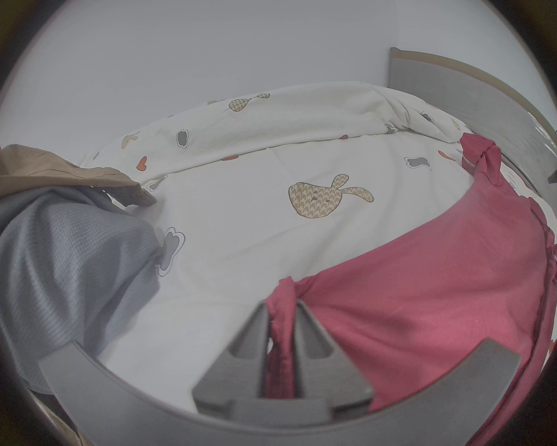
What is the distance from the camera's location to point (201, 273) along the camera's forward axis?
3.98 inches

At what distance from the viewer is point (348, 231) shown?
10.9 centimetres

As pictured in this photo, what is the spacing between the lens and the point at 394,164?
167 mm

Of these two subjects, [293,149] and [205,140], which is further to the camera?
[205,140]

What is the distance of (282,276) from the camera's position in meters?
0.096

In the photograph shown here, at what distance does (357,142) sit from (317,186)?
0.158 metres

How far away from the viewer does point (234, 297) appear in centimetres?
8.8

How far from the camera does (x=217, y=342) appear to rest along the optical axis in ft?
0.229

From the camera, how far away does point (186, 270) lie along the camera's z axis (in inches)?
4.11

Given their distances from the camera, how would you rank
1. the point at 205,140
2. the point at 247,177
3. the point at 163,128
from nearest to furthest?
the point at 247,177 → the point at 205,140 → the point at 163,128

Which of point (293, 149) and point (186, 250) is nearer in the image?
point (186, 250)

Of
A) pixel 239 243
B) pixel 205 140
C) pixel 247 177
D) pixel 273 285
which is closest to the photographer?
pixel 273 285

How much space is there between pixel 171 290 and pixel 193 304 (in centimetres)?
2.6

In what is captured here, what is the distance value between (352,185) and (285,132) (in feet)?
0.545

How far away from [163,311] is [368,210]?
18.4cm

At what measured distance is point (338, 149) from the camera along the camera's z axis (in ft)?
0.683

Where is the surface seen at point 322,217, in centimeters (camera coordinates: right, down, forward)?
(3.7, -0.6, 12.2)

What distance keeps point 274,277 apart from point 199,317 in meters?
0.056

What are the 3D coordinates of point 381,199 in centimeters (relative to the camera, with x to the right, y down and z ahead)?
(10.0, -2.4, 12.8)

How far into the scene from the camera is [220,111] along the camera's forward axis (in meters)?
0.244

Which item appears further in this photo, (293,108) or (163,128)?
(163,128)

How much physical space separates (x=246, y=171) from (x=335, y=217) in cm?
13.4

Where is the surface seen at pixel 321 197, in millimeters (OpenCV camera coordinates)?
(41, -25, 139)
